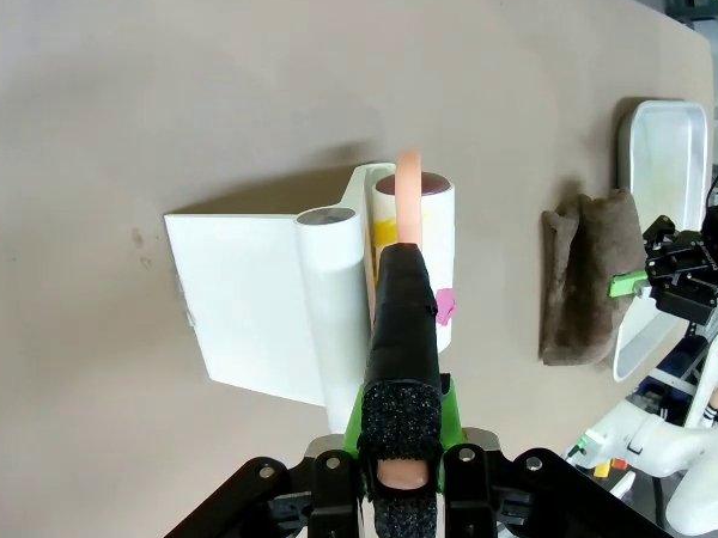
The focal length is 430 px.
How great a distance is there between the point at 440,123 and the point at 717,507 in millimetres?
795

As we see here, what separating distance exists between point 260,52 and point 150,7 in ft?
0.218

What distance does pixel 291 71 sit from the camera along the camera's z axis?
0.733 ft

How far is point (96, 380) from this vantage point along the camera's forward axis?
0.212 metres

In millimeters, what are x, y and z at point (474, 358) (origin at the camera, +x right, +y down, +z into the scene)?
(102, 78, 367)

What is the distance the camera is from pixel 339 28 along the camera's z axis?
22.8cm

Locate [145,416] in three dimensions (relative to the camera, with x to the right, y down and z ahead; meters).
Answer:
(-0.131, 0.089, 0.232)

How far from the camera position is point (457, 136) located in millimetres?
292

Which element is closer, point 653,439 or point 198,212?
point 198,212

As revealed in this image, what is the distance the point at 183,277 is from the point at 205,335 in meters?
0.035

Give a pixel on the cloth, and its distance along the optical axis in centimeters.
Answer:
(586, 274), 35.9 centimeters

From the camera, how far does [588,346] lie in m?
0.380

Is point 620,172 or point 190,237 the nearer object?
point 190,237

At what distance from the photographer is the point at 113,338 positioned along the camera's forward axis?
21.2 cm

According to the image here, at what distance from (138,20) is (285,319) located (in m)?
0.171

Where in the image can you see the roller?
(432,232)

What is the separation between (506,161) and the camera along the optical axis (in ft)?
1.061

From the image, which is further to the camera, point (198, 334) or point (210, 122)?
point (198, 334)

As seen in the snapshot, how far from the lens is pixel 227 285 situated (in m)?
0.207
